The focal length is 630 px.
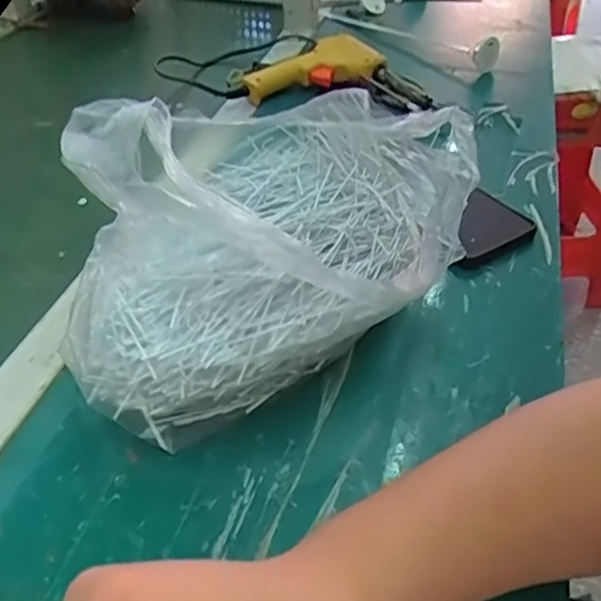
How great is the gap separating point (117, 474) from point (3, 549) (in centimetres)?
6.2

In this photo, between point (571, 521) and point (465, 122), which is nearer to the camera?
point (571, 521)

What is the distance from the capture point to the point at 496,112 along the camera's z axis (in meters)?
0.694

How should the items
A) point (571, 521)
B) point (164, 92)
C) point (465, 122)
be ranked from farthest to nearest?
1. point (164, 92)
2. point (465, 122)
3. point (571, 521)

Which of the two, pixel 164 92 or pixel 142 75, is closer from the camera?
pixel 164 92

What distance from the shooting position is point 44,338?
42.7cm

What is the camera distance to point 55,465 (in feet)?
1.134

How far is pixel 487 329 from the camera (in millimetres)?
416

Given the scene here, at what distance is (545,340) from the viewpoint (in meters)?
0.410

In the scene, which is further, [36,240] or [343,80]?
[343,80]

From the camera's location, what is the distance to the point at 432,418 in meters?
0.366

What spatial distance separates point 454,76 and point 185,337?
0.570 meters

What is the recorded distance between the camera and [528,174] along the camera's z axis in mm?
571

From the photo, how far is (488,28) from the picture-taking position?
35.75 inches

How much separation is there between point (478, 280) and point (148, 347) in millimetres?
245

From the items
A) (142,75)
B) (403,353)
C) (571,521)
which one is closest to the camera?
(571,521)

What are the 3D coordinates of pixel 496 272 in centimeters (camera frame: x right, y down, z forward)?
(14.4, -2.1, 46.7)

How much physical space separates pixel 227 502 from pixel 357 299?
0.126 m

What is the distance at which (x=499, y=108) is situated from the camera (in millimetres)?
692

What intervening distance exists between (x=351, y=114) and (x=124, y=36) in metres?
0.673

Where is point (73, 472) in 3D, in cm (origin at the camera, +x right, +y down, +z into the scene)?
(-12.2, 9.3, 34.2)

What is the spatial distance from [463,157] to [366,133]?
6.9 cm

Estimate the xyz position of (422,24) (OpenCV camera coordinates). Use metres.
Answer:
(0.198, -0.447, 1.029)
